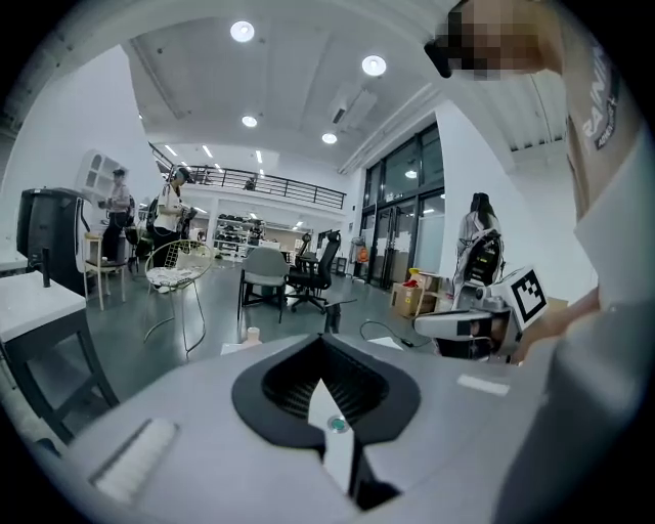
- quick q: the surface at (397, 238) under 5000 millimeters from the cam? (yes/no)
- yes
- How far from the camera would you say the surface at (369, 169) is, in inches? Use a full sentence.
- Relative to the camera, the surface at (369, 169) sits at a depth of 218.1 inches.
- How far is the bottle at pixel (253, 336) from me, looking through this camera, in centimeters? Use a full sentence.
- In camera coordinates, the bottle at pixel (253, 336) has a depth of 34.2 centimeters.
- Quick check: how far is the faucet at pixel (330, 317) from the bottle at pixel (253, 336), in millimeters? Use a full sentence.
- Measured point to point, the faucet at pixel (330, 317) and the bottle at pixel (253, 336) are 207 millimeters apart.
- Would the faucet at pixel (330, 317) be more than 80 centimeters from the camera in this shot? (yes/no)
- no
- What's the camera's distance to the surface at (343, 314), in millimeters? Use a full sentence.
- The distance from the camera to the surface at (343, 314) is 2091 millimeters.
